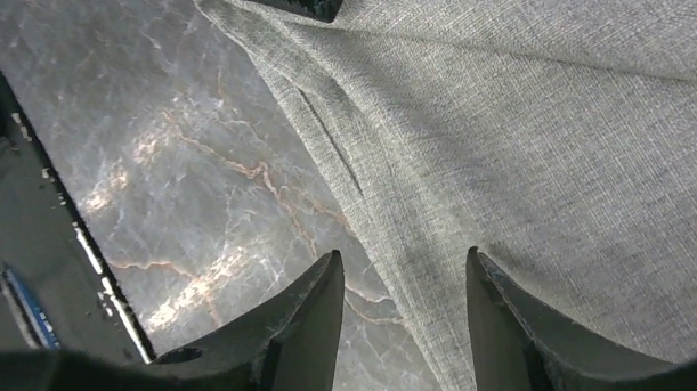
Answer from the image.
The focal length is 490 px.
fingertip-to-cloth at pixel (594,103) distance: 8 centimetres
